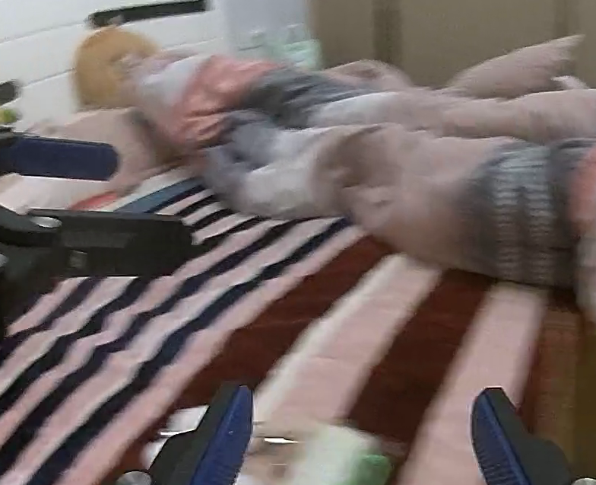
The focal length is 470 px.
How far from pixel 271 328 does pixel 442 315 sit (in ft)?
0.62

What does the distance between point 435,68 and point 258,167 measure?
1.58 meters

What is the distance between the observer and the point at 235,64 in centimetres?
94.8

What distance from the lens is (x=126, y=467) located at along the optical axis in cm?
35.3

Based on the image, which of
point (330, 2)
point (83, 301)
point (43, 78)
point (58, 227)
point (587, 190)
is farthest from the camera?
point (330, 2)

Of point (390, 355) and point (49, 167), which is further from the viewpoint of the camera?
point (390, 355)

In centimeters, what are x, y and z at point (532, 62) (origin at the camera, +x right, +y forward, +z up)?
(42.8, 75.5, 34.9)

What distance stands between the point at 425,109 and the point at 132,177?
25.16 inches

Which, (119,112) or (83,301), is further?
(119,112)

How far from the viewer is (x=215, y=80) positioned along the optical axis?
93.5 cm

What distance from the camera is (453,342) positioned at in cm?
44.6

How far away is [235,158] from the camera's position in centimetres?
85.7

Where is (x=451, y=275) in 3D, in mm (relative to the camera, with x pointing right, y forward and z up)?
(193, 569, -40)

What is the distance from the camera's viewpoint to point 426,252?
0.60 m

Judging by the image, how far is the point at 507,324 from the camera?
0.46 metres

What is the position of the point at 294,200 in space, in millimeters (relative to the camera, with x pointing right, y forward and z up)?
(-6, 781, 70)

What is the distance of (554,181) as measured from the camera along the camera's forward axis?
0.45 m

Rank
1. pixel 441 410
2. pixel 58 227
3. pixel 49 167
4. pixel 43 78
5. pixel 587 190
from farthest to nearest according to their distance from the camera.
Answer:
pixel 43 78
pixel 587 190
pixel 441 410
pixel 49 167
pixel 58 227

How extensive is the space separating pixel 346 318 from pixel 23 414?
0.38 meters

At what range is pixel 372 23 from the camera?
83.74 inches

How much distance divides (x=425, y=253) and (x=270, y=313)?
22.0 centimetres

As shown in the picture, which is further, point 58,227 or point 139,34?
point 139,34

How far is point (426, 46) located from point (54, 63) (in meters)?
1.62
